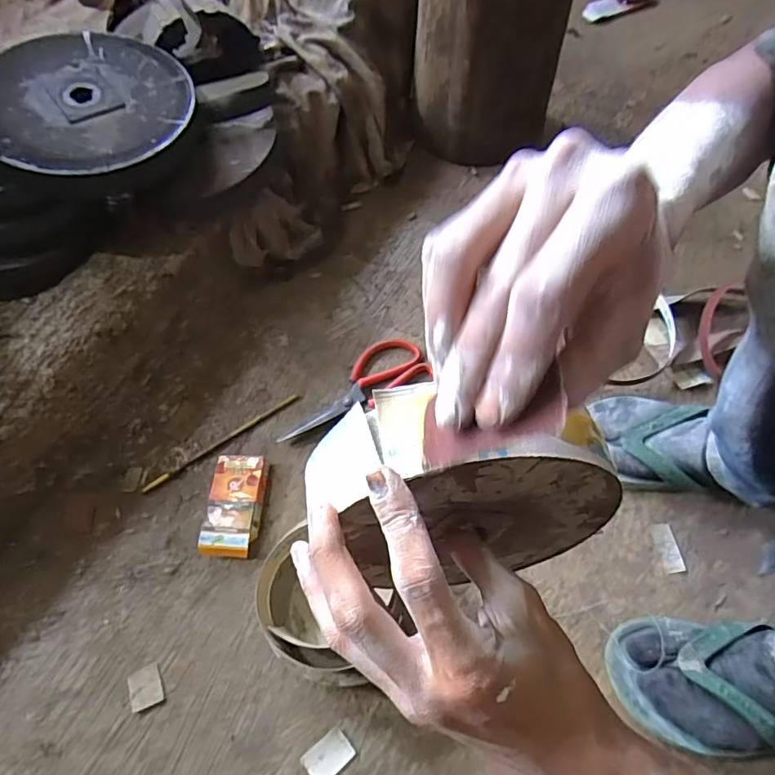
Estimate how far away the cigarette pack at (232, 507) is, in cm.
55.9
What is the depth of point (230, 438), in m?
0.601
